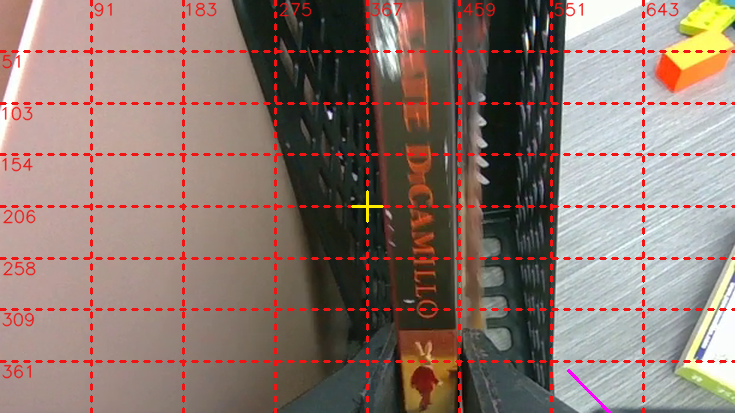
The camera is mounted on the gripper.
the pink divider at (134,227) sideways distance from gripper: left 2.2 inches
